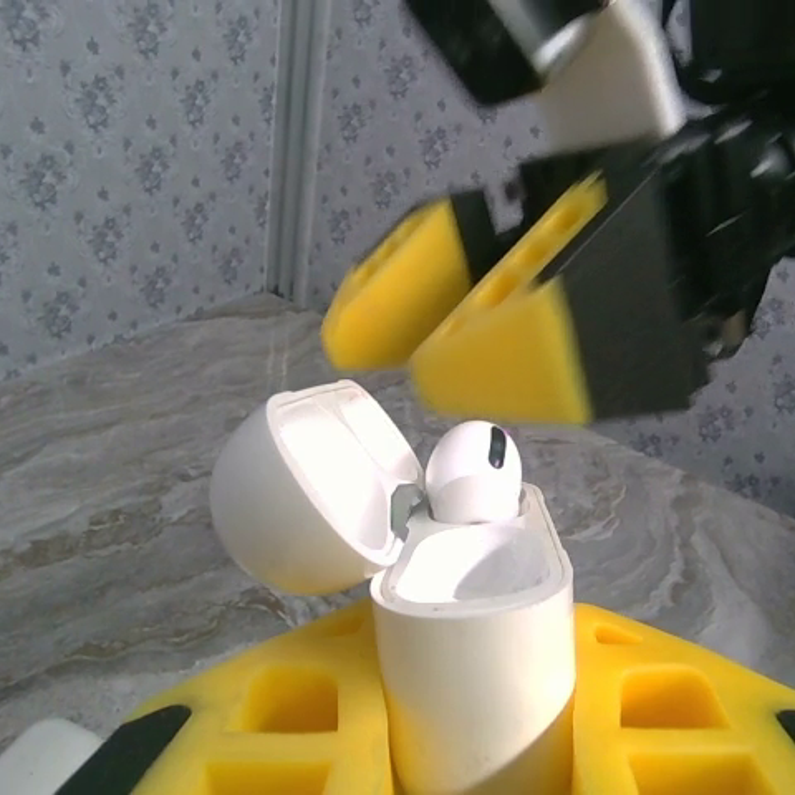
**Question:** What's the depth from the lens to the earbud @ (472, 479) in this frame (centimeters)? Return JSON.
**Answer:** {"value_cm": 9.0}

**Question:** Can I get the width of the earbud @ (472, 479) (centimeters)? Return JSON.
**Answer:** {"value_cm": 1.4}

